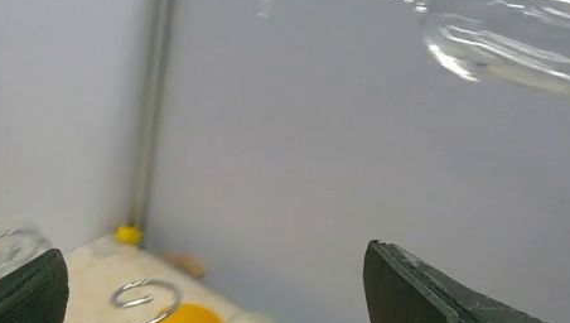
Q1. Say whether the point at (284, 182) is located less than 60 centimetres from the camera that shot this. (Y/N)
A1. N

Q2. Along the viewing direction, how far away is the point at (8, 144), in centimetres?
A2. 73.7

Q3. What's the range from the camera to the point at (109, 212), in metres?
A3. 0.993

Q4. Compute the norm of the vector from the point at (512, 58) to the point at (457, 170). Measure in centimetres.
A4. 47.3

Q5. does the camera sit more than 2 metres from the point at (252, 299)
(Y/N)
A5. N

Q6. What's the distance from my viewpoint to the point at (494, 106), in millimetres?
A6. 706

